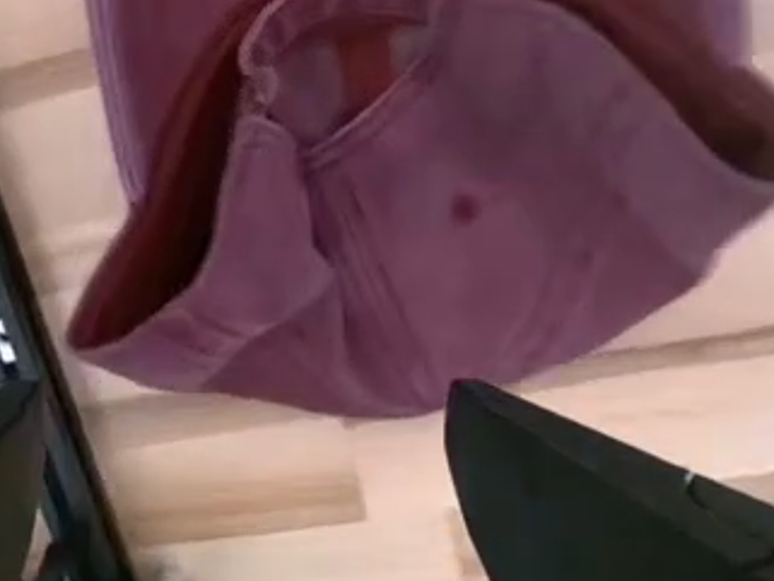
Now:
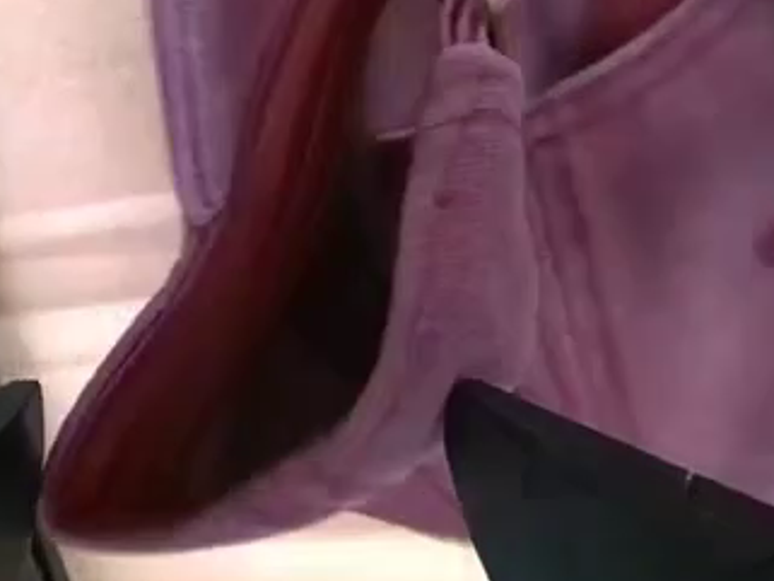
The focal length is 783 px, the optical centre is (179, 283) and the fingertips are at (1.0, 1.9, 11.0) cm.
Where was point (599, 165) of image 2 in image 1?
[359, 173]
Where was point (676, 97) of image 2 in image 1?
[392, 135]
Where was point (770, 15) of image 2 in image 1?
[432, 92]
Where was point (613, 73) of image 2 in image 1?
[359, 125]
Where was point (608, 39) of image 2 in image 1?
[357, 108]
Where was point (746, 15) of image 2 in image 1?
[421, 93]
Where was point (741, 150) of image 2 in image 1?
[431, 161]
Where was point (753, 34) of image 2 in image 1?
[426, 102]
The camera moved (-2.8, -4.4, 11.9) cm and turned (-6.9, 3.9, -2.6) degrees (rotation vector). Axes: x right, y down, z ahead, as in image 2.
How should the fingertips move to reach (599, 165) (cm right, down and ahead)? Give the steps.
Match in image 1: (359, 173)
Lens distortion: small
Corrected for the turn = (359, 173) rotated by (6.9, -3.9, 2.6) degrees = (314, 84)
Parallax in x = 314 - 599 = -285 px
Pixels from centre = 314 - 179 = 135 px
Depth = (focal length * move right - pixels from centre * move ahead) / parallax = (783 * (-2.8) - 135 * 11.9) / (-285) = (-2192.4 - 1606.5) / (-285) = -3798.9 / (-285) = 13.3 cm
Right of the camera = (x - centre x) * depth / focal length = (599 - 179) * 13.3 / 783 = 7.1 cm
Down from the camera = (y - centre y) * depth / focal length = (165 - 283) * 13.3 / 783 = -2.0 cm
Offset = (right, down, depth) - fingertips = (7.1, -2.0, 13.3) - (1.0, 1.9, 11.0) = (6.1, -3.9, 2.3) cm
Between the fingers? no
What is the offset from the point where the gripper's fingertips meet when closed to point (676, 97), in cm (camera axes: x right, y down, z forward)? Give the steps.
Match in image 1: (392, 135)
Lens distortion: small
Corrected for the turn = (392, 135) rotated by (6.9, -3.9, 2.6) degrees = (350, 47)
Parallax in x = 350 - 676 = -326 px
Pixels from centre = 350 - 179 = 171 px
Depth = (focal length * move right - pixels from centre * move ahead) / parallax = (783 * (-2.8) - 171 * 11.9) / (-326) = (-2192.4 - 2034.9) / (-326) = -4227.3 / (-326) = 13.0 cm
Right of the camera = (x - centre x) * depth / focal length = (676 - 179) * 13.0 / 783 = 8.3 cm
Down from the camera = (y - centre y) * depth / focal length = (97 - 283) * 13.0 / 783 = -3.1 cm
Offset = (right, down, depth) - fingertips = (8.3, -3.1, 13.0) - (1.0, 1.9, 11.0) = (7.3, -5.0, 2.0) cm
Between the fingers? no
